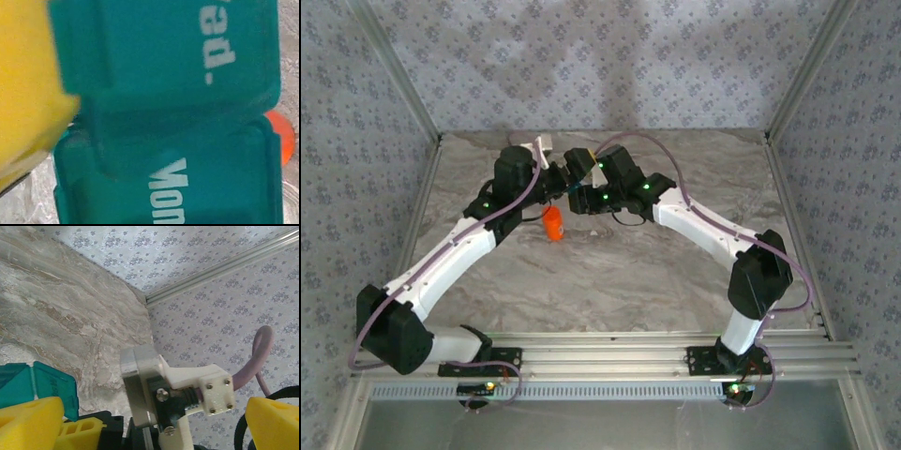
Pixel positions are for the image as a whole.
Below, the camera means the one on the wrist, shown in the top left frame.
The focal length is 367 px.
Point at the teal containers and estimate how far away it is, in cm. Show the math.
Location: (169, 197)
Endpoints: (56, 202), (280, 189)
Size in the image = sqrt((280 - 56)**2 + (202 - 189)**2) = 224 px
Real size ~ 4.1 cm
Depth = focal length * real size / size in the image = 367 * 4.1 / 224 = 6.7 cm
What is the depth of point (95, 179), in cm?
6.6
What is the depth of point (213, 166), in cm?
6.5
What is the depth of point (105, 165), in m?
0.064
